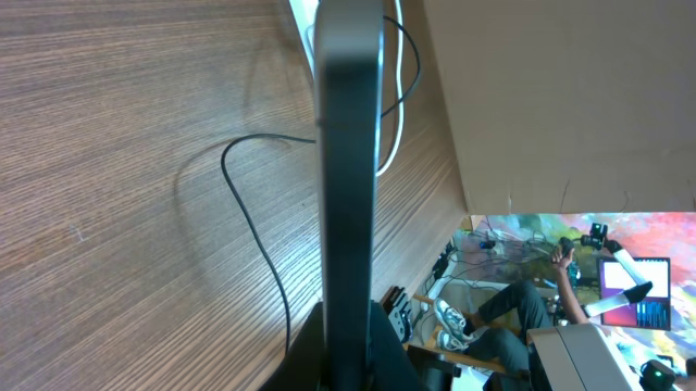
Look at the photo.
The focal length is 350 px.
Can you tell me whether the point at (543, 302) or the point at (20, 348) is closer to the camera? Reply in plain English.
Should be the point at (20, 348).
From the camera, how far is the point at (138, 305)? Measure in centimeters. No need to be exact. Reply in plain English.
About 32 cm from the camera.
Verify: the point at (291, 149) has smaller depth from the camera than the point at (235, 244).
nope
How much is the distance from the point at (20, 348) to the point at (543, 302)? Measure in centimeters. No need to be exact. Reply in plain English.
Best guess: 195 cm.
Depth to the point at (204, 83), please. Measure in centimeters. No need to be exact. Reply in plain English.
Roughly 38 cm from the viewpoint.
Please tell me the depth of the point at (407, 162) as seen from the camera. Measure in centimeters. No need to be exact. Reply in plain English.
Around 70 cm.
